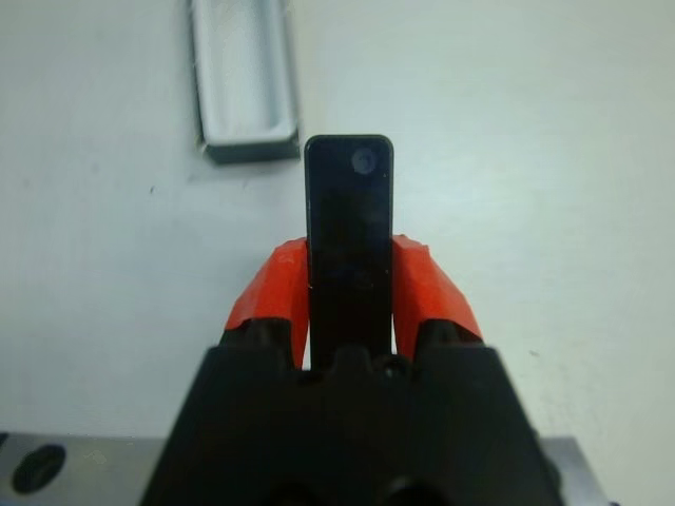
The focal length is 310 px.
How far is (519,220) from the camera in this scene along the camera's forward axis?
0.181m

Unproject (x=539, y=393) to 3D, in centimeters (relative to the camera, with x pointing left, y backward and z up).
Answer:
(-10.7, -17.6, -6.7)

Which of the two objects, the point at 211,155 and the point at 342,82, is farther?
the point at 342,82

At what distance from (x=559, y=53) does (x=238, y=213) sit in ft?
0.711

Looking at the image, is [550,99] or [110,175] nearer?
[110,175]

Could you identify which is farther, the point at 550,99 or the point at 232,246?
the point at 550,99

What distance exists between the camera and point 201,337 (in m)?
0.159

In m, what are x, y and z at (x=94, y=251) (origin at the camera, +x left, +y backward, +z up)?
(0.126, -0.156, 0.011)

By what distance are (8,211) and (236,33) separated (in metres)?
0.147

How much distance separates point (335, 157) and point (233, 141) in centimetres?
6.6

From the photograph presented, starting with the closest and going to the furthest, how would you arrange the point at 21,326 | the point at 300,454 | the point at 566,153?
the point at 300,454 < the point at 21,326 < the point at 566,153

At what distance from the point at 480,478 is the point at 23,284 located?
21.0 centimetres

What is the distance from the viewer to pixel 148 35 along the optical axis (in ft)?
0.543

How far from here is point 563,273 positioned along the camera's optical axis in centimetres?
18.2

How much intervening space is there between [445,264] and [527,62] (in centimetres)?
13.4

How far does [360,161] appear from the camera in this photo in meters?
0.107

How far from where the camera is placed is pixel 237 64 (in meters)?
0.164

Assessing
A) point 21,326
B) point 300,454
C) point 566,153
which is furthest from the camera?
point 566,153

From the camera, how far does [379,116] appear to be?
0.176 metres

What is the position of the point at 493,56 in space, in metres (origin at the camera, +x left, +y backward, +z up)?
(-0.087, -0.186, 0.129)

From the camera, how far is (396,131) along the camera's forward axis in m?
0.177

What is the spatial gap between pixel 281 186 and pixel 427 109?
0.095 m

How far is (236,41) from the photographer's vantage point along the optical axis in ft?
0.540
